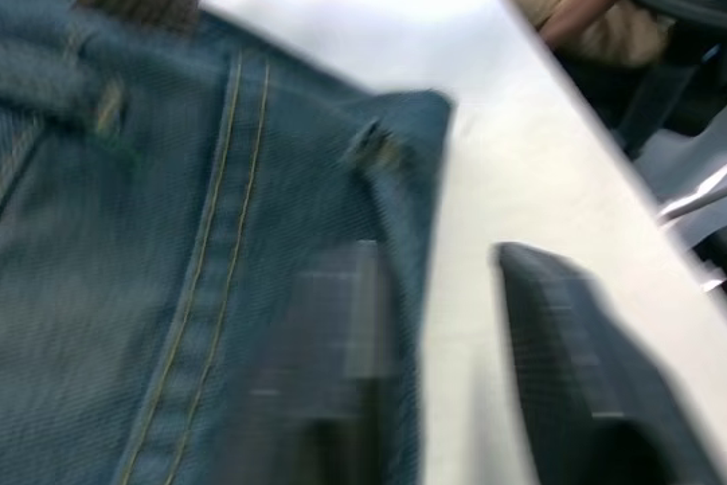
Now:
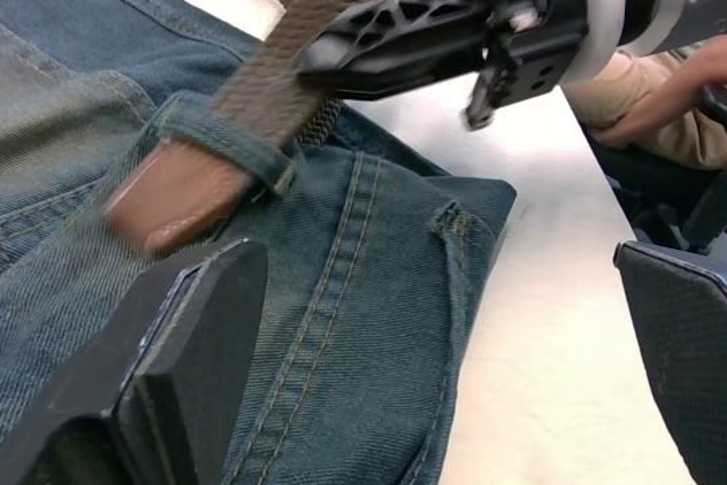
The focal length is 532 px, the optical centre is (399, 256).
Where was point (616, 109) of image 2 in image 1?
[539, 12]
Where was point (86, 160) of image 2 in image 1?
out of view
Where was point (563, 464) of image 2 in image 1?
hidden
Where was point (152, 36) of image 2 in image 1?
out of view
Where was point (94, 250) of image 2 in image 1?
out of view
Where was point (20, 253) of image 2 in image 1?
out of view
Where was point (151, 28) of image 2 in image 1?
out of view
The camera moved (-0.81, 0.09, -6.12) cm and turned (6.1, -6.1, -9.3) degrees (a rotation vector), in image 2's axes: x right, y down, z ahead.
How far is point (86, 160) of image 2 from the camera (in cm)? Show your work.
Same point in image 1: out of view, so can't triangulate
Estimated depth ≈ 19.7 cm
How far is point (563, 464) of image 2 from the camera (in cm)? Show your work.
Same point in image 1: hidden, so can't triangulate
Estimated depth ≈ 17.5 cm
